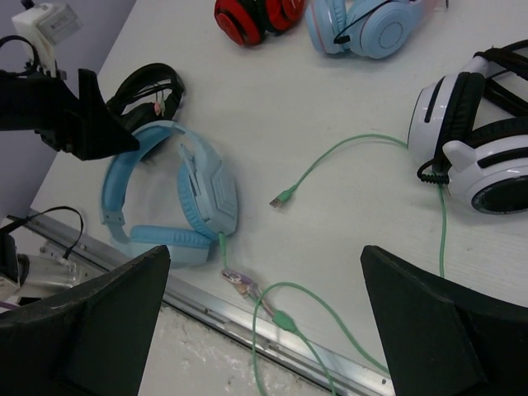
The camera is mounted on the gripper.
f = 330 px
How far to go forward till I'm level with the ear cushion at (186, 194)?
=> 18.9cm
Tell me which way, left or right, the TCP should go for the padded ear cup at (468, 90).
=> right
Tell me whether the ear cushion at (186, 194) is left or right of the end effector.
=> left
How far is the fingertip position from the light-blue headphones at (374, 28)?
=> 36.0cm
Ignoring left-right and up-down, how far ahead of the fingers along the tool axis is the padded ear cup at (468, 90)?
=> 17.8cm
